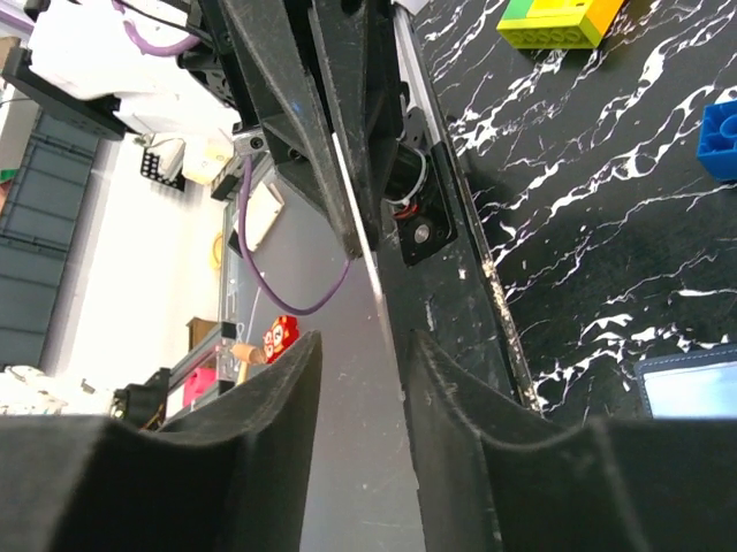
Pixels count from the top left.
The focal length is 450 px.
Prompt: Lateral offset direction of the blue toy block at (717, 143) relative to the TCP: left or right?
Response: Right.

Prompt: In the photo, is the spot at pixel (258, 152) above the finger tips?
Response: Yes.

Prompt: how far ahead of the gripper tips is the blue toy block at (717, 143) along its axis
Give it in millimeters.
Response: ~145 mm.

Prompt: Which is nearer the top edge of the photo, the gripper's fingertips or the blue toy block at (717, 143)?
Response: The blue toy block at (717, 143).

